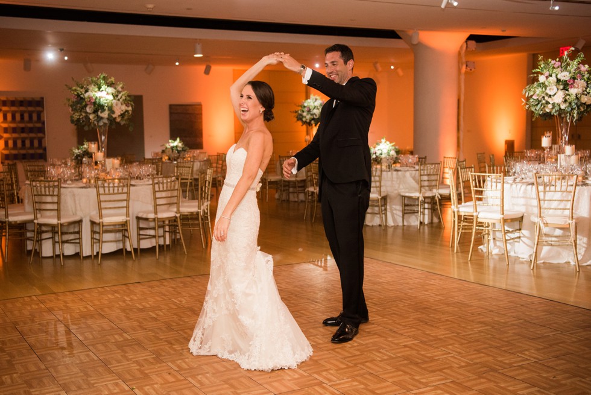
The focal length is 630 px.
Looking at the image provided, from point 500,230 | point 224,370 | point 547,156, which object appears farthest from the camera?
point 547,156

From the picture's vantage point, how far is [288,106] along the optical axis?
19531 millimetres

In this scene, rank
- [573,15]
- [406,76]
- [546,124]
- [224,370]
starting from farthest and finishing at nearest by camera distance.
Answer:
[406,76], [546,124], [573,15], [224,370]

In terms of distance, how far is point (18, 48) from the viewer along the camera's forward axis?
528 inches

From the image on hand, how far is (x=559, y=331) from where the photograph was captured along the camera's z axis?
442 centimetres

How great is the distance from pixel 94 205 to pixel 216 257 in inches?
164

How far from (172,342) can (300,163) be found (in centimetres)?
152

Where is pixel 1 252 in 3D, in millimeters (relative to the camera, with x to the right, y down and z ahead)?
(-3698, 698, 7879)

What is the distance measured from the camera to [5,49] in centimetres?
1364

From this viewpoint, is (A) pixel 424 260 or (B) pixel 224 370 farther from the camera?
(A) pixel 424 260

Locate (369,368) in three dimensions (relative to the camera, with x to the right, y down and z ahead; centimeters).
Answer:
(44, 102, 374)

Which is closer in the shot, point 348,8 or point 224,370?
point 224,370

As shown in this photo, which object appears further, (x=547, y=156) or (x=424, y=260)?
(x=547, y=156)

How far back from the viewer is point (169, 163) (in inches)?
528

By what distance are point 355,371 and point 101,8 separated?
7.31 metres

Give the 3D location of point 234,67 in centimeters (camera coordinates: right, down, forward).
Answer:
(-179, -384, 1845)

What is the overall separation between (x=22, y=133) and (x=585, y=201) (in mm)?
13977

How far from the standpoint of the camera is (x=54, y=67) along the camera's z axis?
1639 cm

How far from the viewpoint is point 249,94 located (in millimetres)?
3795

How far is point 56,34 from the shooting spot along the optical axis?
11.6 metres

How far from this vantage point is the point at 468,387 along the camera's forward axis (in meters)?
3.44

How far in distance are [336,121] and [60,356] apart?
2364 mm

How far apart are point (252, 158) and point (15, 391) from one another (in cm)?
186
